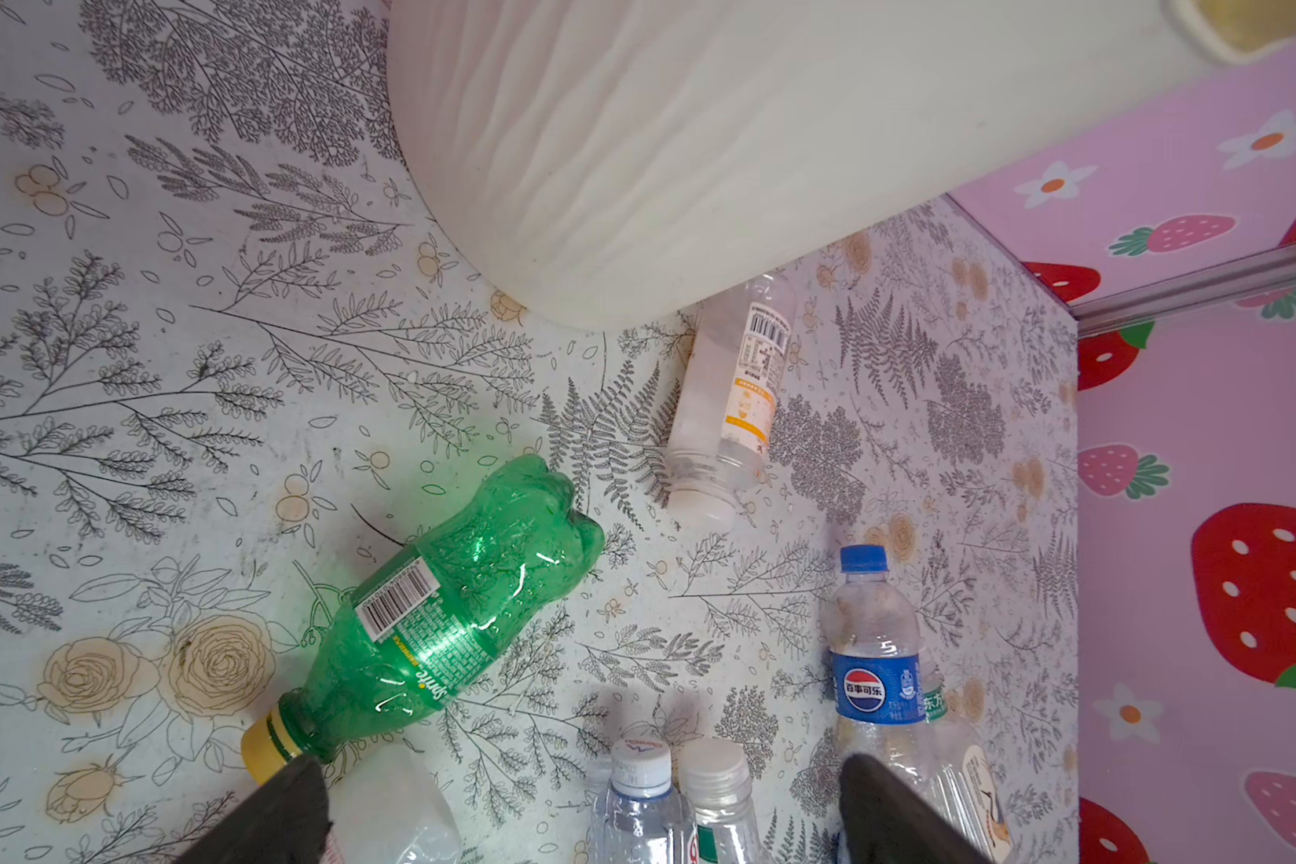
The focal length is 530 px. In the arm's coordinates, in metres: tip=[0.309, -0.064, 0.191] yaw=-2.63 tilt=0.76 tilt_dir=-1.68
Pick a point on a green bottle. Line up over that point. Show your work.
Green bottle: at (433, 616)
Going straight down, the gripper lands at: (422, 663)
Error right in the image ≈ 0.003 m
Error up in the image ≈ 0.016 m
Image right, in the arm's axes = (cos(yaw), sin(yaw)) = (cos(-2.63), sin(-2.63)) = (-0.872, -0.490)
Image up, in the arm's axes = (-sin(yaw), cos(yaw)) = (0.490, -0.872)
Move = error right × image right + error up × image up = 0.003 × (-0.872, -0.490) + 0.016 × (0.490, -0.872) = (0.005, -0.015) m
Target = tip + move = (0.309, -0.064) + (0.005, -0.015) = (0.314, -0.079) m
Distance to move = √(0.005² + (-0.015)²) = 0.016 m
Lined up already (within 0.02 m)? 0.016 < 0.02, so yes
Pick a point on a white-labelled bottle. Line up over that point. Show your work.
White-labelled bottle: at (737, 364)
Going straight down, the gripper lands at: (422, 663)
Error right in the image ≈ 0.176 m
Error up in the image ≈ 0.142 m
Image right, in the arm's axes = (cos(yaw), sin(yaw)) = (cos(-2.63), sin(-2.63)) = (-0.872, -0.490)
Image up, in the arm's axes = (-sin(yaw), cos(yaw)) = (0.490, -0.872)
Move = error right × image right + error up × image up = 0.176 × (-0.872, -0.490) + 0.142 × (0.490, -0.872) = (-0.084, -0.210) m
Target = tip + move = (0.309, -0.064) + (-0.084, -0.210) = (0.225, -0.274) m
Distance to move = √((-0.084)² + (-0.210)²) = 0.226 m
Lined up already (within 0.02 m)? 0.226 ≥ 0.02, so no
